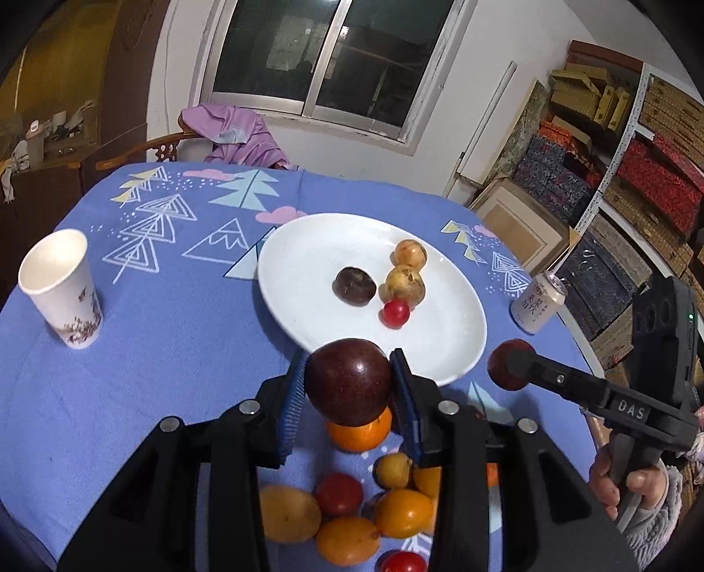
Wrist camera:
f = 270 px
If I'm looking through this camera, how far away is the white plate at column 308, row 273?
11.5 inches
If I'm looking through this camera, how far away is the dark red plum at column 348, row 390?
3.8 inches
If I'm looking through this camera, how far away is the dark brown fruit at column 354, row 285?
10.6 inches
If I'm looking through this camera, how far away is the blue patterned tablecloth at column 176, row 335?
7.8 inches
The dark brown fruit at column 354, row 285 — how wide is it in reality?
1.7 inches
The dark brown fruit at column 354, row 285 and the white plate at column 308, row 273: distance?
2.2 inches
